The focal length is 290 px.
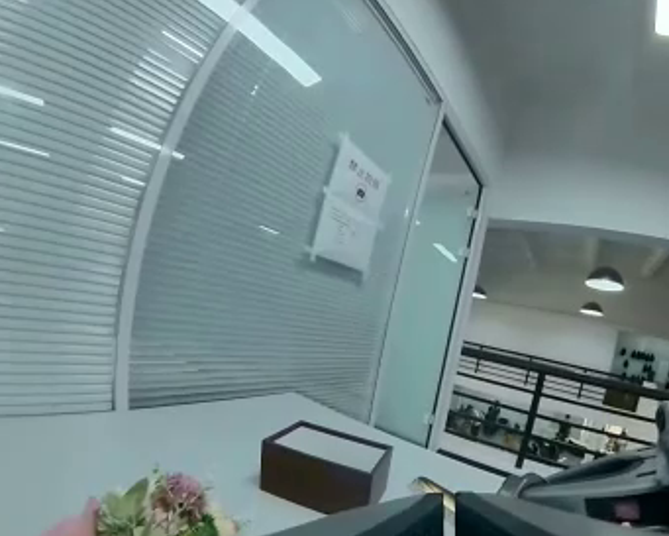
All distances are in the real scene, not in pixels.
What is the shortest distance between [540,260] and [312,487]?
4072mm

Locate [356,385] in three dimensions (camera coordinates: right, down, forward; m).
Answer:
(0.081, 0.554, 1.366)

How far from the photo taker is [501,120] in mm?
2402

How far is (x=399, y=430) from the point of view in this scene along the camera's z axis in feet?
5.868

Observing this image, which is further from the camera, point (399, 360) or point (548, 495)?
point (399, 360)

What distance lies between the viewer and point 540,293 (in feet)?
10.755

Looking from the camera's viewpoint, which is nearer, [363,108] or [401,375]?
[363,108]

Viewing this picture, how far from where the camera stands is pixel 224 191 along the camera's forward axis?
90.7 centimetres

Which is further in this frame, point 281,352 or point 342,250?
point 342,250

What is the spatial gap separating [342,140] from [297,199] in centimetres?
31.1

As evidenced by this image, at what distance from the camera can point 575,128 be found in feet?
6.705

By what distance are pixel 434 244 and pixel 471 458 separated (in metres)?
1.851

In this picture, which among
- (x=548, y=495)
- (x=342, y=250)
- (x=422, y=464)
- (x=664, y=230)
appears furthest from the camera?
(x=664, y=230)

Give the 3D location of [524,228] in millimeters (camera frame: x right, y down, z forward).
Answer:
(1538, -415, 2206)

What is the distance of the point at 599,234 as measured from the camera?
5.770ft

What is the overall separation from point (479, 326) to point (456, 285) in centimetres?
193.6

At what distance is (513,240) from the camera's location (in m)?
3.692

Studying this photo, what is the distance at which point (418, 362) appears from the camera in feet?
6.246

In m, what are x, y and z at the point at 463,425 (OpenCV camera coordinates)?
(1.219, 1.546, 2.467)

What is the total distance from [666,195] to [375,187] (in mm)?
2232

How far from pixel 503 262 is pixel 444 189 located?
2389 millimetres

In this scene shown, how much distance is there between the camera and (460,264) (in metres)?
2.264

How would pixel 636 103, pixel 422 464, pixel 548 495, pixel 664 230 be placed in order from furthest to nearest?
pixel 636 103, pixel 664 230, pixel 422 464, pixel 548 495
